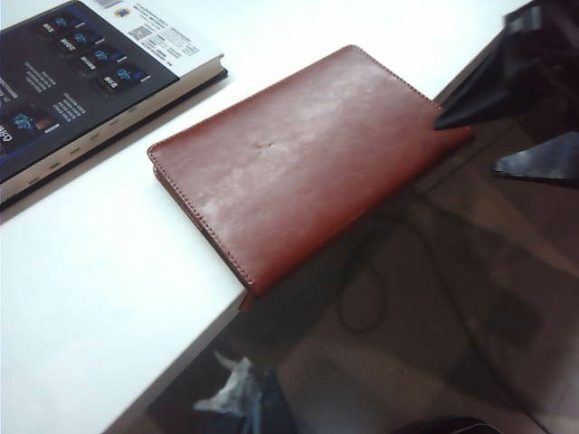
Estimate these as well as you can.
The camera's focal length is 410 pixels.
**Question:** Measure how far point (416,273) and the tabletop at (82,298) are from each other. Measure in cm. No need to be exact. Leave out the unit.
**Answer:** 95

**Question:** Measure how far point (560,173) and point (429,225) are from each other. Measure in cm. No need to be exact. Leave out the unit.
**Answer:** 90

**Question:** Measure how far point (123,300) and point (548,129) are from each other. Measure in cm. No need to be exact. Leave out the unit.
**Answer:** 151

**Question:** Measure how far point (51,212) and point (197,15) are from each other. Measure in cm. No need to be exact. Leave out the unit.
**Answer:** 26

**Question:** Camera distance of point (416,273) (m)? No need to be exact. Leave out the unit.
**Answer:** 1.10

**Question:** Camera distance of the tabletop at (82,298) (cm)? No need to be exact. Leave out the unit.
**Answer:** 27

